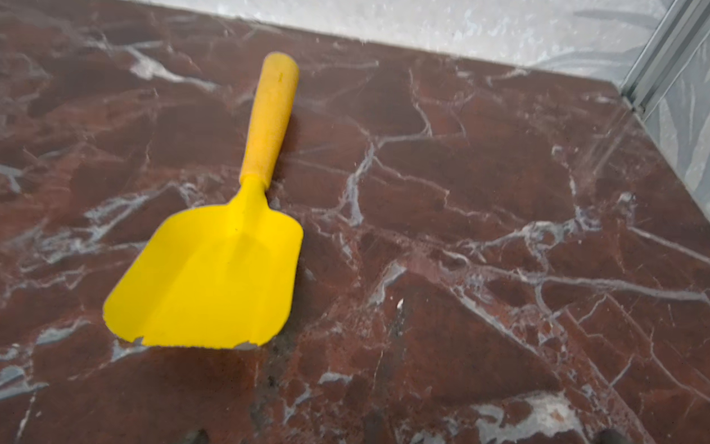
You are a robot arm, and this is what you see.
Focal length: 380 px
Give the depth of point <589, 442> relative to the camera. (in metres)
0.16 metres
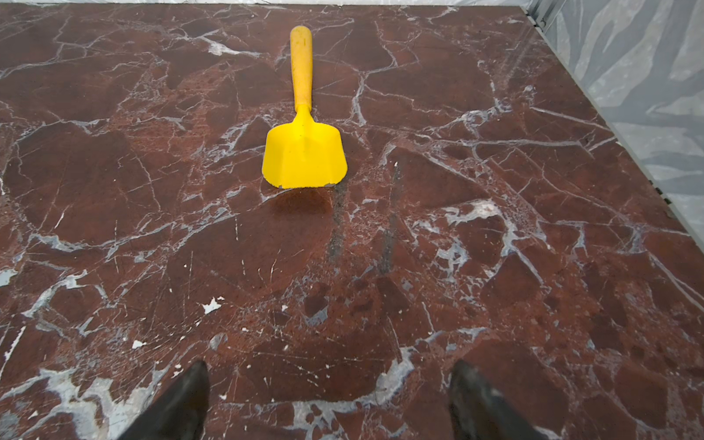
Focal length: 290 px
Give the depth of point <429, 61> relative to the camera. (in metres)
0.37 metres
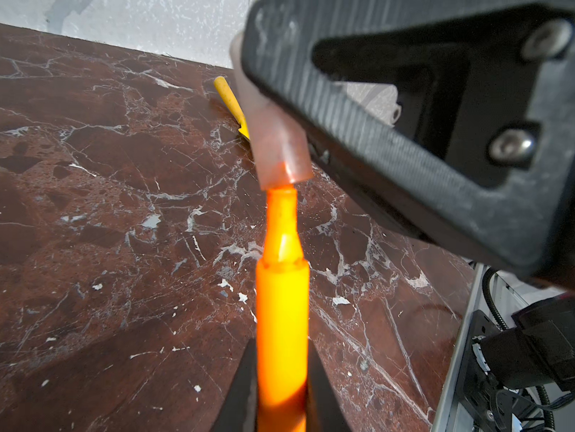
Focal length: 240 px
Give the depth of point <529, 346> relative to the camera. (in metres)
0.31 metres
